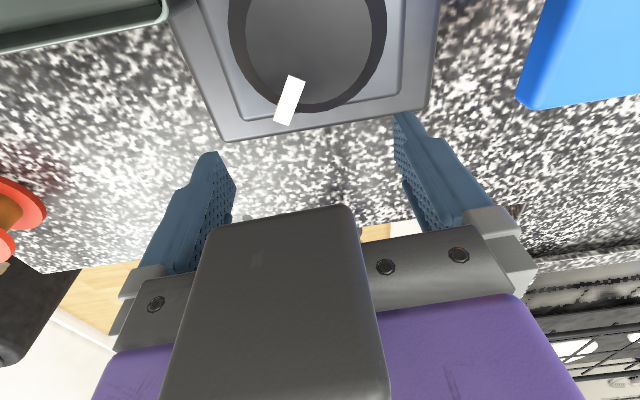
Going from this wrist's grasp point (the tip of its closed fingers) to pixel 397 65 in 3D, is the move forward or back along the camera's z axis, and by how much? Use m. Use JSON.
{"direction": "forward", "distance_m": 0.026}

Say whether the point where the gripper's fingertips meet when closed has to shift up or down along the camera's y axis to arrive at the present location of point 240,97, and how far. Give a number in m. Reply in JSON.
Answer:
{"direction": "up", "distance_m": 0.044}

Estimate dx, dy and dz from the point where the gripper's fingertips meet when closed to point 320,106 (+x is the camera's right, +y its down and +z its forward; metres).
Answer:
(0.007, -0.020, -0.020)

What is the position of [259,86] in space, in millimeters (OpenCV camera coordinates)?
(-28, -53, 129)

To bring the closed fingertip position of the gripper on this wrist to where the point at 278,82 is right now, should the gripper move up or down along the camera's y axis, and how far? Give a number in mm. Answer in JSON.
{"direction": "up", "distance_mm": 27}

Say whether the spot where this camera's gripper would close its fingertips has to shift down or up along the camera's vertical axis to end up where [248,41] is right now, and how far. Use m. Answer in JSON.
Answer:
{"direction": "up", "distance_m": 0.039}

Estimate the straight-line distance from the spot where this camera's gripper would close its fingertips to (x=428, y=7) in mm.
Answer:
148

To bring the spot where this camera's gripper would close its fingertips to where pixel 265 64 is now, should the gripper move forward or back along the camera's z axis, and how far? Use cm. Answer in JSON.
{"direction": "back", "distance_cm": 3.7}

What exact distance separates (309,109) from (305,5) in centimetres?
4.4

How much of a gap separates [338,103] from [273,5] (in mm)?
50

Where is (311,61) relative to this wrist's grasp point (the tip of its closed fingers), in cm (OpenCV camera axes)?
(0.3, -3.4, -3.6)

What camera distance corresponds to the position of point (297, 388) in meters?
0.034

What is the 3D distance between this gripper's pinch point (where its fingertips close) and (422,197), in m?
0.068

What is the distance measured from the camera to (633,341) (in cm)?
80.1

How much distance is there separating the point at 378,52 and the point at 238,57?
0.203ft

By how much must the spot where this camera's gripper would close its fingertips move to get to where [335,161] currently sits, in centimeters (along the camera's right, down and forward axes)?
(2.5, -2.0, 17.2)

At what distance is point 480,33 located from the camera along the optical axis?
245 millimetres

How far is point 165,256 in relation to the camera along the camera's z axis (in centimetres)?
9.9

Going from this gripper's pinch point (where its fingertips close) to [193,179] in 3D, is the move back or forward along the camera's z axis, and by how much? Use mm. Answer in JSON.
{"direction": "back", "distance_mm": 23}

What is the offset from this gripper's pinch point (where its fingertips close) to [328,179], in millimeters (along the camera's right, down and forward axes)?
(17, 0, 190)
